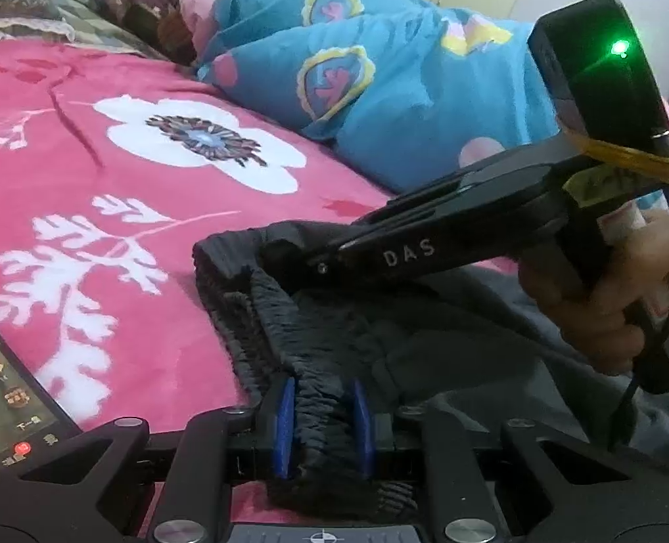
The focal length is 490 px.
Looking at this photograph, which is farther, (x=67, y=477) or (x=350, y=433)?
(x=350, y=433)

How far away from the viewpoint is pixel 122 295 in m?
0.188

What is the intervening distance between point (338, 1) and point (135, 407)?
72.0cm

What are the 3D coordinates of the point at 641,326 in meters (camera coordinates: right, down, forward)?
(0.129, 0.023, 0.178)

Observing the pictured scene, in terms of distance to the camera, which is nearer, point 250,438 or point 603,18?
point 250,438

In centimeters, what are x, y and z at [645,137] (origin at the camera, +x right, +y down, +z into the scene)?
(9.8, -4.2, 12.9)

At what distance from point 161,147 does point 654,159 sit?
1.203 ft

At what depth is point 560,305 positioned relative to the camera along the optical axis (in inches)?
7.50

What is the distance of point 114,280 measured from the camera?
0.640 feet

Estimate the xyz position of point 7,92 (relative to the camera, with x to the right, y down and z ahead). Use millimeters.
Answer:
(-295, -162, 352)

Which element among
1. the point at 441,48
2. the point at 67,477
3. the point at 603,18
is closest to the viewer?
the point at 67,477

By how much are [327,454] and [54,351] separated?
95 mm

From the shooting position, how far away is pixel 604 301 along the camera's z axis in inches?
6.86

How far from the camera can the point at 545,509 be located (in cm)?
6.5

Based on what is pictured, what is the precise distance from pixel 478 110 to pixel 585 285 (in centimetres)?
37.0

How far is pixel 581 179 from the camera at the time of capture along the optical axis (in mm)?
147

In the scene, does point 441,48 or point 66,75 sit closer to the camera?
point 66,75

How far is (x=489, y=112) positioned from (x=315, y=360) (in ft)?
1.420

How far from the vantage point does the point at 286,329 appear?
0.164m

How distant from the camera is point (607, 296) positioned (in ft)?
0.567

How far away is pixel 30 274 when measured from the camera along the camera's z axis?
0.557ft

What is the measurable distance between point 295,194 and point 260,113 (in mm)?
258

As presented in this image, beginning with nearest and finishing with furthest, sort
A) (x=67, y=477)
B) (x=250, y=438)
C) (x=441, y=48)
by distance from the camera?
(x=67, y=477), (x=250, y=438), (x=441, y=48)
